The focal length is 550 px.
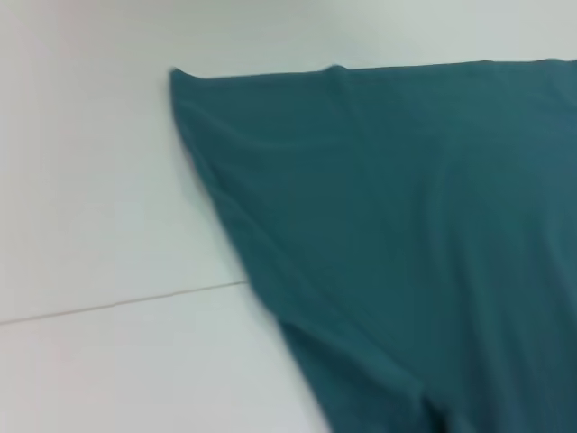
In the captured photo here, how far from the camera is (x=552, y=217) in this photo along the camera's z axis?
45.6 centimetres

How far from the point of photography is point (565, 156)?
52.5 centimetres

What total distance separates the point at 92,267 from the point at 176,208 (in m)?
0.08

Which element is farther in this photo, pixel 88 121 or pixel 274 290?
pixel 88 121

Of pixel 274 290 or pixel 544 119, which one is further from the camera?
pixel 544 119

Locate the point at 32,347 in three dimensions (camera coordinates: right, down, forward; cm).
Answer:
(-15.3, 7.8, 33.8)

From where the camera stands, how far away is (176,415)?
1.019ft

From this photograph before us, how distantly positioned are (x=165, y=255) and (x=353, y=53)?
1.264 feet

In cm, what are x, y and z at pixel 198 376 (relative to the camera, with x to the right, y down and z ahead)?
(-5.0, 9.4, 32.9)

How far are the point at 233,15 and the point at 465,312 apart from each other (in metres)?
0.51

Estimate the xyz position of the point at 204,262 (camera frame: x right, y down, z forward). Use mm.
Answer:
(-57, 31, 398)

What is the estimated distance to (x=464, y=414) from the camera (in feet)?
1.04

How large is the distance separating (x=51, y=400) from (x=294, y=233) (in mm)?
199

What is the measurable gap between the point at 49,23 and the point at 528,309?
24.02 inches

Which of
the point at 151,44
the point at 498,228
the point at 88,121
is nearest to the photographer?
the point at 498,228

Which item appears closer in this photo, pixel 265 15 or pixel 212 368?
pixel 212 368

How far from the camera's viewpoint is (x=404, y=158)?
50.5cm

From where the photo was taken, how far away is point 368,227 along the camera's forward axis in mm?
433

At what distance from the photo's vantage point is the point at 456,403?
0.32m

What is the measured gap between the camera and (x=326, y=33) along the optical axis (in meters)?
0.70

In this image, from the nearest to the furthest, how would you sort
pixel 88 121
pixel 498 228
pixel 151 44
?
pixel 498 228 < pixel 88 121 < pixel 151 44

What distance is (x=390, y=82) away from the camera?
0.61m

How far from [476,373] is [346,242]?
0.13 metres
